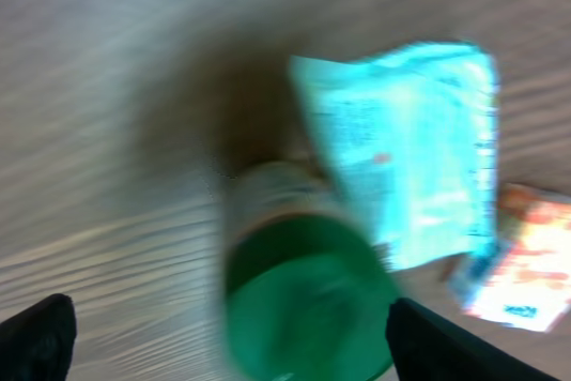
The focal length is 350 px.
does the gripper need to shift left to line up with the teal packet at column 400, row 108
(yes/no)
no

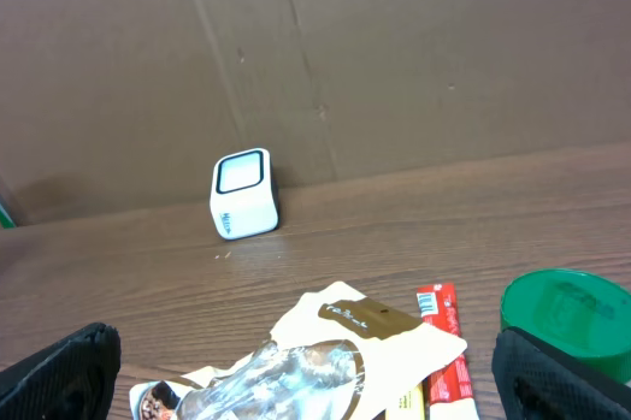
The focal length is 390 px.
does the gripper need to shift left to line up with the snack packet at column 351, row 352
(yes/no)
no

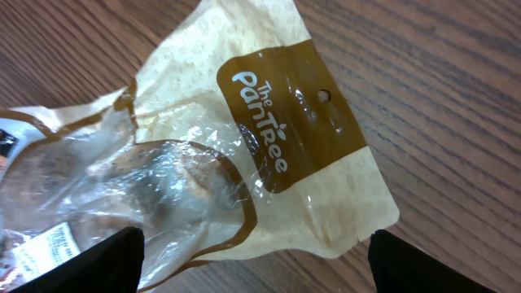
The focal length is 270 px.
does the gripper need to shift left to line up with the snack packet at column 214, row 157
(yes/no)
yes

